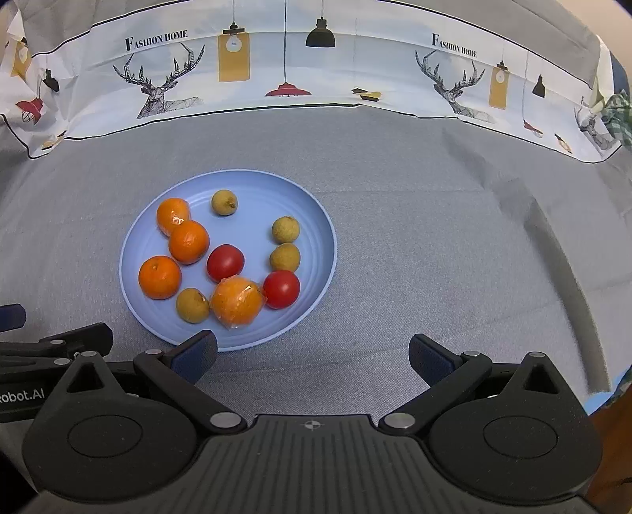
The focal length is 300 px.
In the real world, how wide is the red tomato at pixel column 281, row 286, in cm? Looks like 2.9 cm.
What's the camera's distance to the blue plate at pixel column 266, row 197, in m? I'd say 0.302 m.
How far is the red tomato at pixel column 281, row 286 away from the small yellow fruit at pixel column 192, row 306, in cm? About 7.1 cm apart.
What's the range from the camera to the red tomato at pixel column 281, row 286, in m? Its depth is about 0.223 m.
